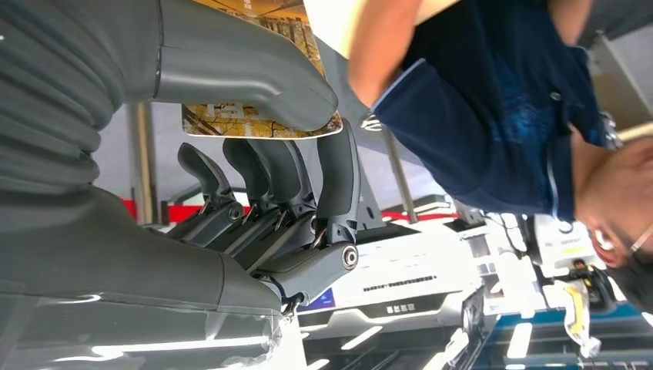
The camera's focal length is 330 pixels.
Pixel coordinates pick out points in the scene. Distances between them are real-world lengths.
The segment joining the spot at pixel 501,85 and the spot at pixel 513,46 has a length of 6.5 centimetres.
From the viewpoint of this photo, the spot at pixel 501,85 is 48.3 centimetres away.
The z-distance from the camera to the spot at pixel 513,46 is 49.1 centimetres.
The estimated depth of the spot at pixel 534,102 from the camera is 47.9 centimetres.
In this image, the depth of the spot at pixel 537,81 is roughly 48.5 centimetres.
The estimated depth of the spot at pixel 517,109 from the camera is 47.6 centimetres.
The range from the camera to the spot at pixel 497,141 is 47.2 centimetres.
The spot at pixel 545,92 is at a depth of 48.4 centimetres.
